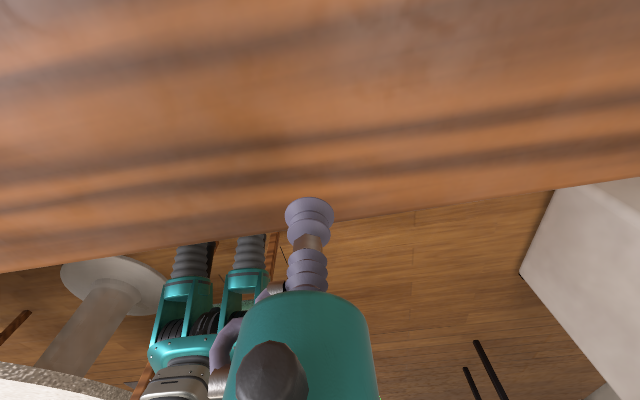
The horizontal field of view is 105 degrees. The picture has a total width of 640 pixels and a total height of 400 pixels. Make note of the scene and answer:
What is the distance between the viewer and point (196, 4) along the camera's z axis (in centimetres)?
13.8

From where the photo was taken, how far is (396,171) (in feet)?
0.668

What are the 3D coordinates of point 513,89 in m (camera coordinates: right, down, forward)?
(0.131, -0.075, 0.168)

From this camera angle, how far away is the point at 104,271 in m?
1.573

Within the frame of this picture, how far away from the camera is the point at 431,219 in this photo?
56.29 inches

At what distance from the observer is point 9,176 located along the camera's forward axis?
20.0 cm

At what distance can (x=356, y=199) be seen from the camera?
8.64 inches

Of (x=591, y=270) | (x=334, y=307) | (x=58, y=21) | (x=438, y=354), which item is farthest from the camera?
(x=438, y=354)

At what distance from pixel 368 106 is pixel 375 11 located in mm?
53

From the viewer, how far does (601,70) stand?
16.2 cm

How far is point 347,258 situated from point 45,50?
1.578 m

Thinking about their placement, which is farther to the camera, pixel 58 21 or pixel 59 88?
pixel 59 88

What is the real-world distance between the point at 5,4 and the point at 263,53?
0.141 meters

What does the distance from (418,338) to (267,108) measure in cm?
267.5

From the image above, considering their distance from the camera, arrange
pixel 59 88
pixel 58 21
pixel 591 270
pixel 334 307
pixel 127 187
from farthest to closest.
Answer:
pixel 591 270 > pixel 127 187 > pixel 59 88 > pixel 58 21 > pixel 334 307

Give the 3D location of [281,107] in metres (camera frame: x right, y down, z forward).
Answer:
(-0.027, -0.064, 0.172)

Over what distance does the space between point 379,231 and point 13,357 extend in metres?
3.647

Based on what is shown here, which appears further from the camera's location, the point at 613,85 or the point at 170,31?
the point at 613,85

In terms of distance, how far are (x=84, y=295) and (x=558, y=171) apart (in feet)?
8.115

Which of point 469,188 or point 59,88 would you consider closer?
point 59,88

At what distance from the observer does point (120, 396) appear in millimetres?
958

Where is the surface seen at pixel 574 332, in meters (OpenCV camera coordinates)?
(1.350, 0.703, 1.314)

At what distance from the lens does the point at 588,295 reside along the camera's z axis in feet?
3.937
